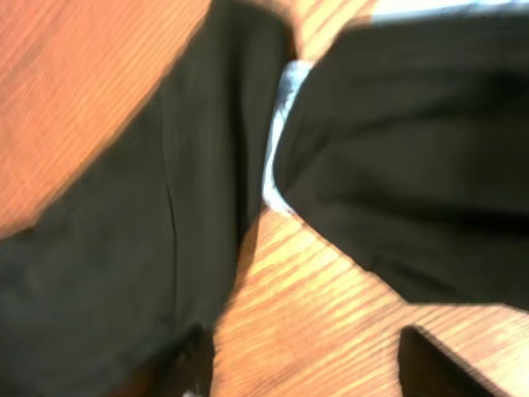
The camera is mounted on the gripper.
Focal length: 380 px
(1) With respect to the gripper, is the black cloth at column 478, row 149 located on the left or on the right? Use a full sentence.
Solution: To grasp the black cloth at column 478, row 149, the jaws have to slide right.
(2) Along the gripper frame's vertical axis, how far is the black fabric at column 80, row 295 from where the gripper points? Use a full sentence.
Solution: The TCP, moving up or down in the gripper's frame to center on the black fabric at column 80, row 295, needs to go 4.5 inches down.
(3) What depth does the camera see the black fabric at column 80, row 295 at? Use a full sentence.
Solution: The black fabric at column 80, row 295 lies at roughly 11.6 inches from the camera.
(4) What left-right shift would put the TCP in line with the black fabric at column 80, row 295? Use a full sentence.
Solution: The left/right gap between the gripper fingers and the black fabric at column 80, row 295 measures 7.0 inches left.
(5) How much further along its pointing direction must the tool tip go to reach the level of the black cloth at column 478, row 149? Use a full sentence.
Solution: The forward distance from the fingertips along the approach axis to the black cloth at column 478, row 149 is 4.4 inches.
